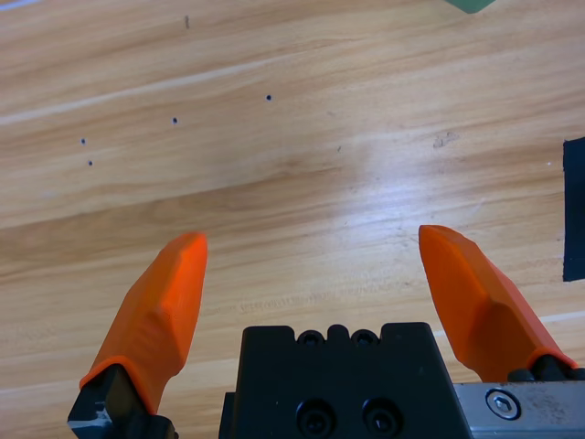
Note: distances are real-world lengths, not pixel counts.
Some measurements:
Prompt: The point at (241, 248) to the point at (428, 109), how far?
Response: 163 millimetres

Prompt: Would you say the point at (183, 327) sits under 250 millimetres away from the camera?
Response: Yep

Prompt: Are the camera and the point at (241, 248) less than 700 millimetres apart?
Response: Yep

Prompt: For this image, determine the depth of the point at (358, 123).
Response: 243 millimetres

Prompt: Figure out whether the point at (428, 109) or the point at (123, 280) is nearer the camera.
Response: The point at (428, 109)

